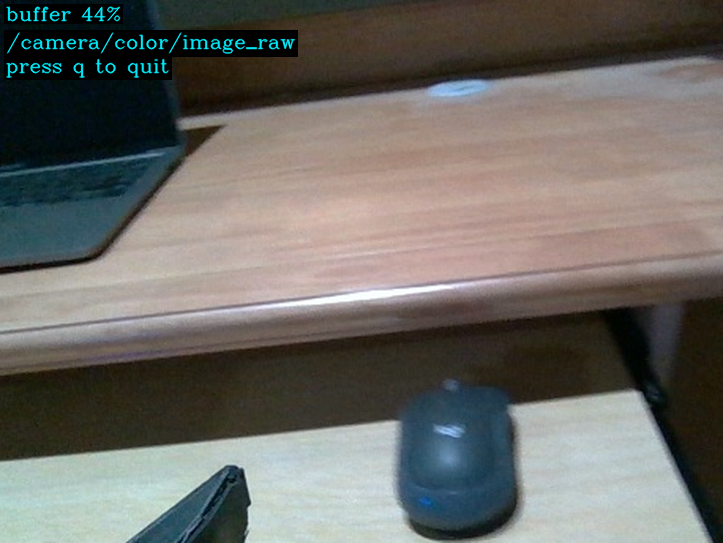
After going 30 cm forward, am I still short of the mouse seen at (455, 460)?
No
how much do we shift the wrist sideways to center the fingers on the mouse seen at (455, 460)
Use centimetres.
Left: 0.5 cm
